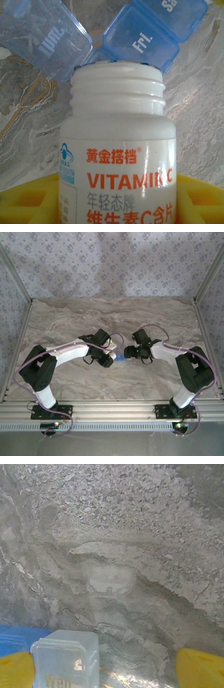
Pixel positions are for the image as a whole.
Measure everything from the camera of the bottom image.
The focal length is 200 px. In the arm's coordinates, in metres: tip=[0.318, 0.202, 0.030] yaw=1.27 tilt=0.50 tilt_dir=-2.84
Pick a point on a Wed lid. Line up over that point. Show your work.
Wed lid: at (66, 666)
Spot straight below the gripper: (112, 648)
Offset right in the image ≈ -0.016 m
Offset up in the image ≈ -0.002 m
Image right, in the arm's axes = (cos(yaw), sin(yaw)) = (cos(1.27), sin(1.27)) = (0.296, 0.955)
Image up, in the arm's axes = (-sin(yaw), cos(yaw)) = (-0.955, 0.296)
Move = offset right × image right + offset up × image up = -0.016 × (0.296, 0.955) + (-0.002) × (-0.955, 0.296) = (-0.003, -0.016) m
Target = tip + move = (0.318, 0.202) + (-0.003, -0.016) = (0.315, 0.186) m
Distance to move = √((-0.003)² + (-0.016)²) = 0.016 m
Already lined up (within 0.02 m)? 0.016 < 0.02, so yes
